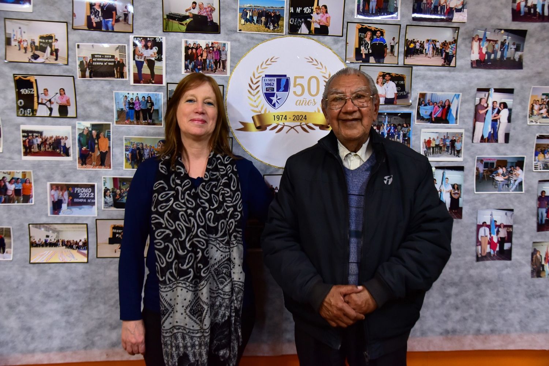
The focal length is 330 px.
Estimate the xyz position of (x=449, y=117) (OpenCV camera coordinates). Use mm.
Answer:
(899, -337, 1704)

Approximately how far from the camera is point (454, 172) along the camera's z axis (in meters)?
1.73

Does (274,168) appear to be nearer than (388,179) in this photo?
No

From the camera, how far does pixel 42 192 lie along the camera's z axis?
62.8 inches

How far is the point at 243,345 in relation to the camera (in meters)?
1.36

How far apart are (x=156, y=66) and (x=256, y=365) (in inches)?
62.2

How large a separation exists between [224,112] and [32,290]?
1296 mm

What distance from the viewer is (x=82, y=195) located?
161cm

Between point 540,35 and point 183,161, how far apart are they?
192cm

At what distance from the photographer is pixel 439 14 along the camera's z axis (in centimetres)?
167

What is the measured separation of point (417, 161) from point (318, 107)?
63cm

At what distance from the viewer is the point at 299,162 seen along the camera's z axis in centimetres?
123

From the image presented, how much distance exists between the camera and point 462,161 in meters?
1.73

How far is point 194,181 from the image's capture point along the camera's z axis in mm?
1281

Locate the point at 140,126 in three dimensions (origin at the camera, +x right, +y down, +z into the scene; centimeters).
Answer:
(-65, -27, 160)

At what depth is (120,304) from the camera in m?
1.20

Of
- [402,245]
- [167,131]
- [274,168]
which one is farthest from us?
[274,168]

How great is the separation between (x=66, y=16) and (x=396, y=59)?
159cm

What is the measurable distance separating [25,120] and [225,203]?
3.63 ft

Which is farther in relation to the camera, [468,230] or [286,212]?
[468,230]

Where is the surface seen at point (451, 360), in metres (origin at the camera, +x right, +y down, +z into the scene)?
(0.96, 0.96, 1.79)

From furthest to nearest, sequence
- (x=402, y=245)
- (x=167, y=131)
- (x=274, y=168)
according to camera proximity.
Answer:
1. (x=274, y=168)
2. (x=167, y=131)
3. (x=402, y=245)
